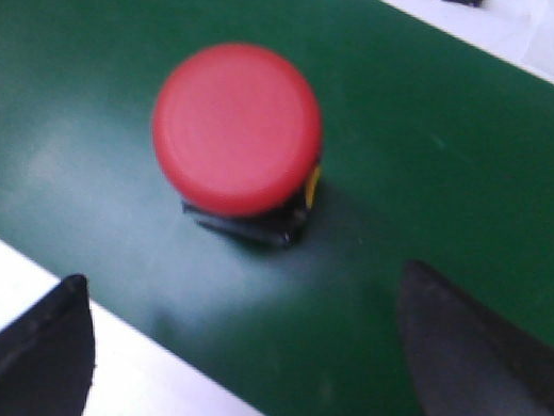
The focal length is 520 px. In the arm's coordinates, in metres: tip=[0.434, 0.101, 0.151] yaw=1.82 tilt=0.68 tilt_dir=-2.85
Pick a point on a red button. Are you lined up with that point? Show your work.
Red button: pixel (237, 116)
Spot straight below the gripper: (259, 320)
Error right in the image ≈ -0.001 m
Error up in the image ≈ 0.036 m
Image right, in the arm's axes = (cos(yaw), sin(yaw)) = (cos(1.82), sin(1.82)) = (-0.247, 0.969)
Image up, in the arm's axes = (-sin(yaw), cos(yaw)) = (-0.969, -0.247)
Move = error right × image right + error up × image up = -0.001 × (-0.247, 0.969) + 0.036 × (-0.969, -0.247) = (-0.035, -0.010) m
New position = tip + move = (0.434, 0.101) + (-0.035, -0.010) = (0.399, 0.091) m
Length of the move = √((-0.035)² + (-0.010)²) = 0.036 m
Lined up (within 0.02 m)? 0.036 ≥ 0.02, so no
